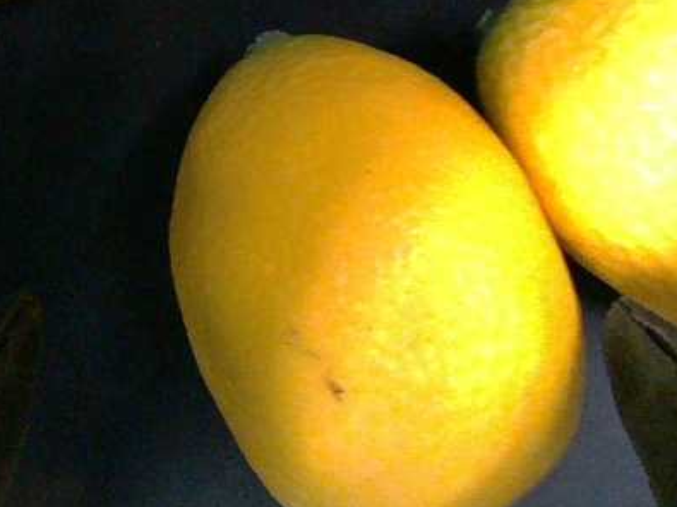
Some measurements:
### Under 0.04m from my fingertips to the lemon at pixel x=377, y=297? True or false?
True

